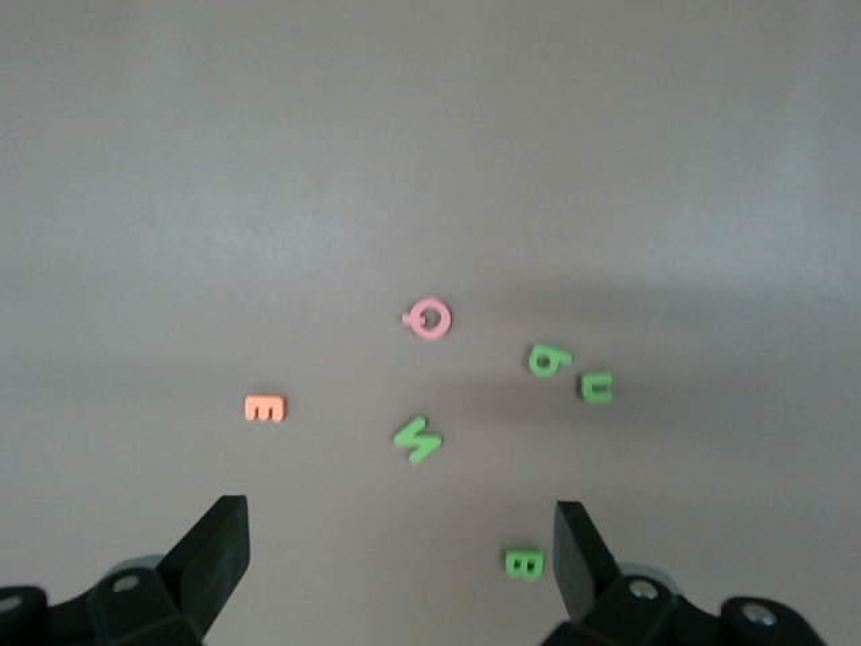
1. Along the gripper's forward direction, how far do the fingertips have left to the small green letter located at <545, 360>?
~273 mm
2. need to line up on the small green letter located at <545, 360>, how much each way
right by 102 mm / up by 12 mm
